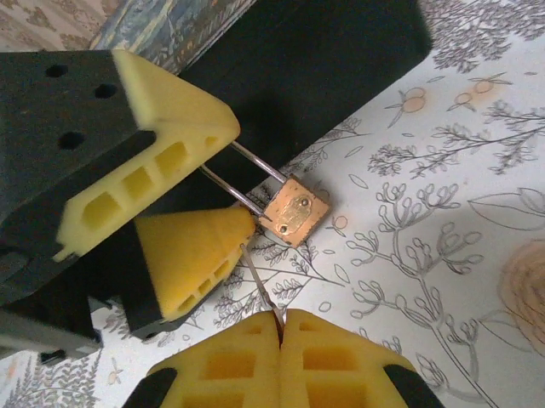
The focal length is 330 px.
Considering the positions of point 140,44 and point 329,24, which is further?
point 140,44

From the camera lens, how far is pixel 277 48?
146 millimetres

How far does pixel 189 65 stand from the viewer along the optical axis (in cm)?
14.1

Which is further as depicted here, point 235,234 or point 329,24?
point 235,234

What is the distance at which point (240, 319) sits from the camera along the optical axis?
0.593 feet

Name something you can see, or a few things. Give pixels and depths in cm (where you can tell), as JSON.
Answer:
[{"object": "key", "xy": [258, 281]}, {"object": "padlock", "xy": [295, 212], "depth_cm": 16.4}]

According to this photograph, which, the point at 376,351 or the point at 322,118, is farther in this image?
the point at 322,118

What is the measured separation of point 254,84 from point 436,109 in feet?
0.290

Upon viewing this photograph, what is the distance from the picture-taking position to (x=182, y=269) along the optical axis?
159 mm

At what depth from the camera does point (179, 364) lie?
0.215ft

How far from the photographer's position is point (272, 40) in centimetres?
14.3

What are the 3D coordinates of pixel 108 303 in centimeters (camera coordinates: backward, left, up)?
(-15.8, 8.0, -4.8)

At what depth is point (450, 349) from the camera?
119 mm

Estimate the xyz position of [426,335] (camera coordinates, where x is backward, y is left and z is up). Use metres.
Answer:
(-0.125, -0.058, -0.050)

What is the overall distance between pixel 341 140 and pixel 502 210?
87mm

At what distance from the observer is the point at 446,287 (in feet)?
0.418

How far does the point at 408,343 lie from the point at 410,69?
13.6 cm

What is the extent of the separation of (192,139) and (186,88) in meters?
0.020
